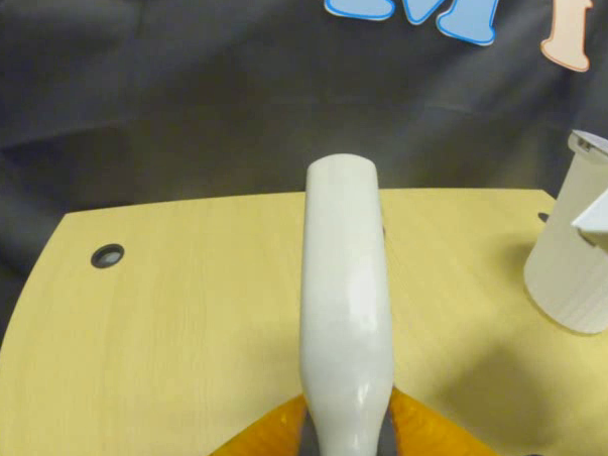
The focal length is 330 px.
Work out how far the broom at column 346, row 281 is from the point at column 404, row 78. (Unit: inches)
Looks like 21.0 inches.
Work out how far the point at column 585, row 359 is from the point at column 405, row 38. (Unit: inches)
Looks like 24.8 inches.
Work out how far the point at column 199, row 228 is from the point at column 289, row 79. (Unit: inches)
Looks like 11.9 inches.
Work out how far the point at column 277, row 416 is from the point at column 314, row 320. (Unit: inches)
Looks like 2.0 inches.
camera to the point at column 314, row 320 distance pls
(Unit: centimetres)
Somewhere near 11.7 centimetres.
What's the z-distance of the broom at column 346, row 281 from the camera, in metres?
Its depth is about 0.121 metres.
